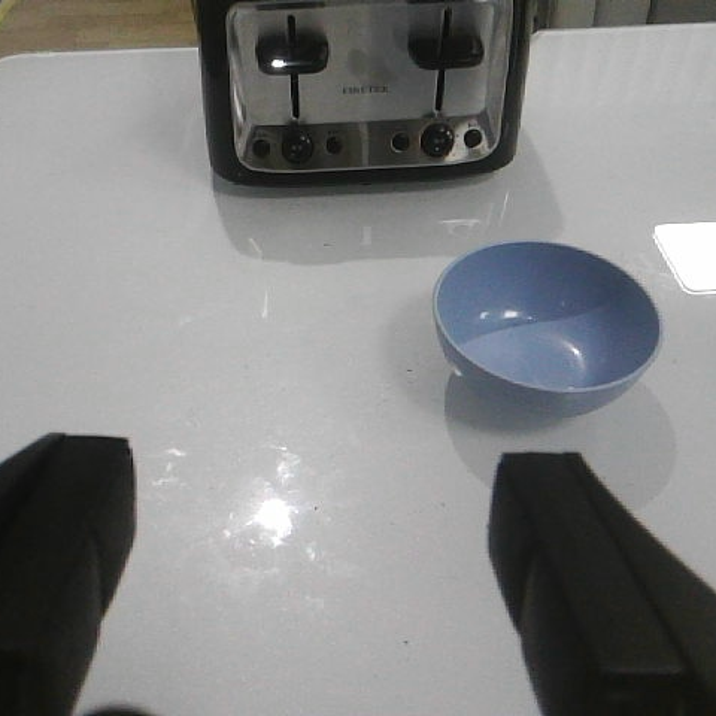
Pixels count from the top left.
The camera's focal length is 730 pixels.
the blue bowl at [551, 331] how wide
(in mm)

131 millimeters

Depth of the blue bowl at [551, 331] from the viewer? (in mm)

500 millimeters

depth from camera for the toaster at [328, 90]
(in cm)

58.0 centimeters

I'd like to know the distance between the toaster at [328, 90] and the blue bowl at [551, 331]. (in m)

0.256 meters

